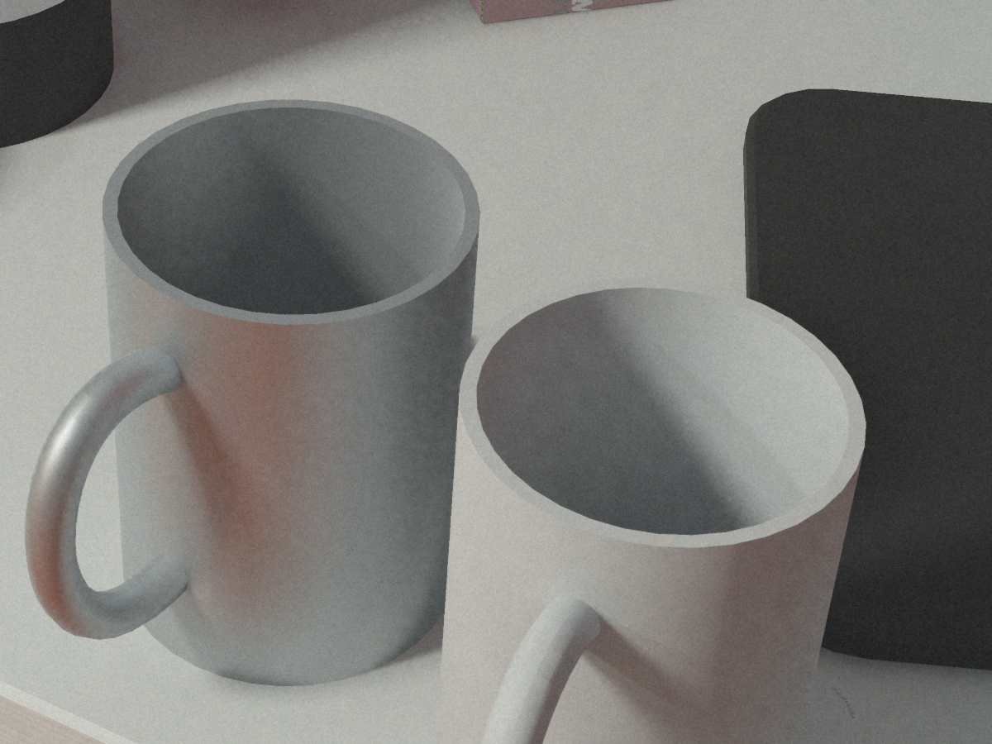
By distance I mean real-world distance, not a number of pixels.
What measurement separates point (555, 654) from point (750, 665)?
0.141ft

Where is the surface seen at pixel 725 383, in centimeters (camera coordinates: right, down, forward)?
(4.4, 0.2, 45.8)

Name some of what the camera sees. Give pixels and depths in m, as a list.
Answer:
- mug (271, 414): 0.464 m

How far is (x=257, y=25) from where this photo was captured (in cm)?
71.5

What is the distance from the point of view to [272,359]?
17.89 inches

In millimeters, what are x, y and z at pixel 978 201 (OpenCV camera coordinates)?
(133, -47, 651)

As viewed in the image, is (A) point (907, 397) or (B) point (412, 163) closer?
(B) point (412, 163)

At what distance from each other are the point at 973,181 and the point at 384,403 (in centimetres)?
25.1

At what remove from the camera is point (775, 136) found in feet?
2.195

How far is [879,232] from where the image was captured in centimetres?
63.7

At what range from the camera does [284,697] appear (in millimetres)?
512

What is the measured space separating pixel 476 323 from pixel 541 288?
2.3 centimetres

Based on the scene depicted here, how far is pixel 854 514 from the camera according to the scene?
553mm

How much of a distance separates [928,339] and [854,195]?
0.062 metres

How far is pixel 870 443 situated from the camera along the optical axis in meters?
0.572

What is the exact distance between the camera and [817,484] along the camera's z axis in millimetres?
446

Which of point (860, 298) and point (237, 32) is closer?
point (860, 298)

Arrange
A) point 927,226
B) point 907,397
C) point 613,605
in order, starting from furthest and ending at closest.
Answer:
1. point 927,226
2. point 907,397
3. point 613,605
